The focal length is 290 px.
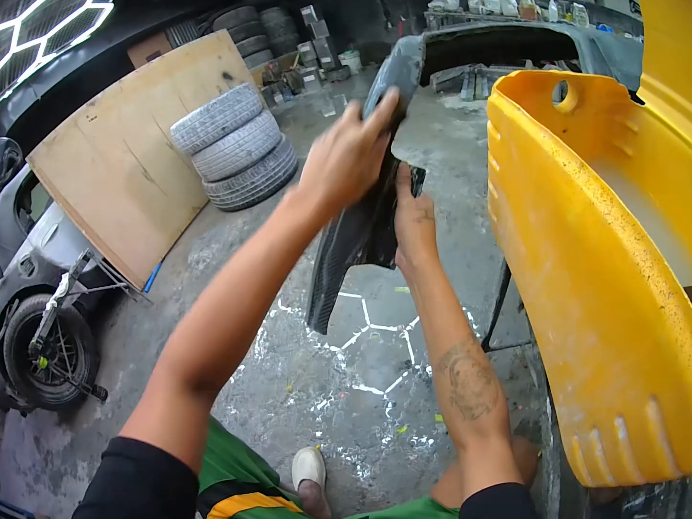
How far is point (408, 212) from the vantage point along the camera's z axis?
345 millimetres

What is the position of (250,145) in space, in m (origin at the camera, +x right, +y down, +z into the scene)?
(-0.560, -0.672, 1.567)

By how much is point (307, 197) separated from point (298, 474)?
31.70 inches

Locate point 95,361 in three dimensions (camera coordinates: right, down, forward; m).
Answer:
(-1.591, 0.620, 1.257)

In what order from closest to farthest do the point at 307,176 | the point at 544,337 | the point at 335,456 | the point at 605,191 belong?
the point at 605,191, the point at 544,337, the point at 307,176, the point at 335,456

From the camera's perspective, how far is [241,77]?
2226mm

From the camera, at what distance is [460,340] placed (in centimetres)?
30.5

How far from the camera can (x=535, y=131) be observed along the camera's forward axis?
0.181m

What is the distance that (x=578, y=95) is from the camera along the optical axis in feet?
0.770

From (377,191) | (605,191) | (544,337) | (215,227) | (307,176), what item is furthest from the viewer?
(215,227)

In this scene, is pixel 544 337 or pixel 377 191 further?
pixel 377 191

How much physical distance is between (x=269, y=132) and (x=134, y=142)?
0.988 metres

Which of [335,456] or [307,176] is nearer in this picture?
[307,176]

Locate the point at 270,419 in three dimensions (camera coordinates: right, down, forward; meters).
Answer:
(-0.259, 0.544, 0.875)

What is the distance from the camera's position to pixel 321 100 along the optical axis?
3.691m

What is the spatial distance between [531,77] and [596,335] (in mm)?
269

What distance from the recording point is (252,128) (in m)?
1.577

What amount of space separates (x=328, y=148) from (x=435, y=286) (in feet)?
0.634

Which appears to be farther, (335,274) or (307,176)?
(335,274)

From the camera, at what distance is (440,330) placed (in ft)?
1.030

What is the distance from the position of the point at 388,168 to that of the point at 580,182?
252 millimetres

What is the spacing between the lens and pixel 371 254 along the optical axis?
1.301ft

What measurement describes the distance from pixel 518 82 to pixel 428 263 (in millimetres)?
240
